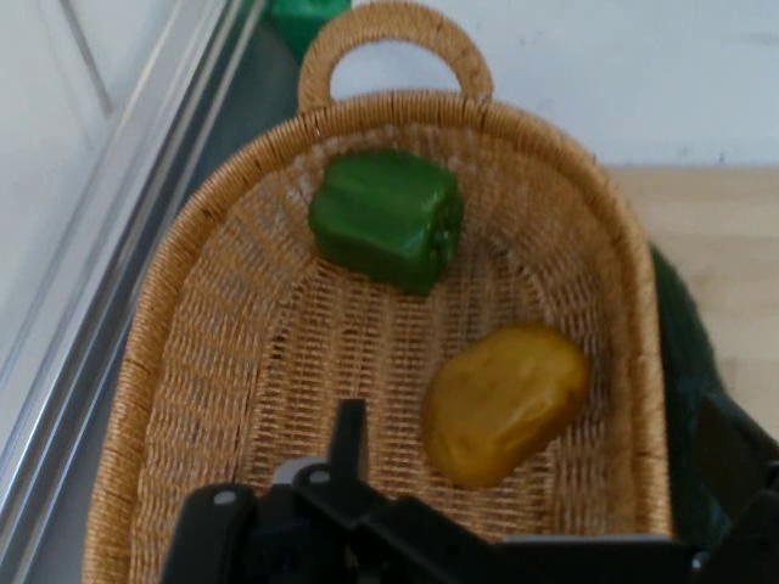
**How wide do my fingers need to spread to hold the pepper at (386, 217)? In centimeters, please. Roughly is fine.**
9 cm

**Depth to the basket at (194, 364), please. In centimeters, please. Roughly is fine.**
42 cm

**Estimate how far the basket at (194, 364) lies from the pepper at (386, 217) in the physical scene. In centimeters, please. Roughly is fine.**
14 cm

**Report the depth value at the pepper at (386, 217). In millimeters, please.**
387 mm

